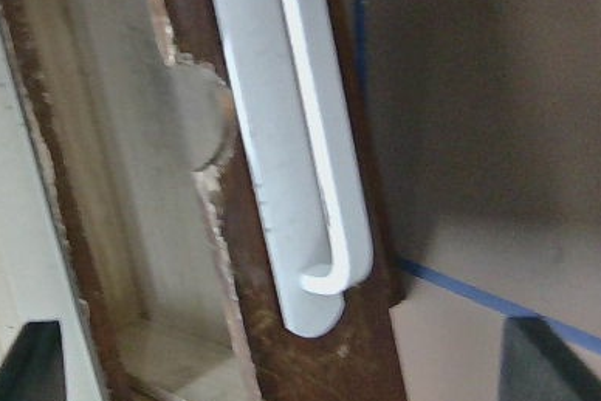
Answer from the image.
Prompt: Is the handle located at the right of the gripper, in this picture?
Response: Yes.

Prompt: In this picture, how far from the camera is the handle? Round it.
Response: Maybe 26 cm.

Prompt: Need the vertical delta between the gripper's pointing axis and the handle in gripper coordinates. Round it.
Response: Looks like 3 cm up.

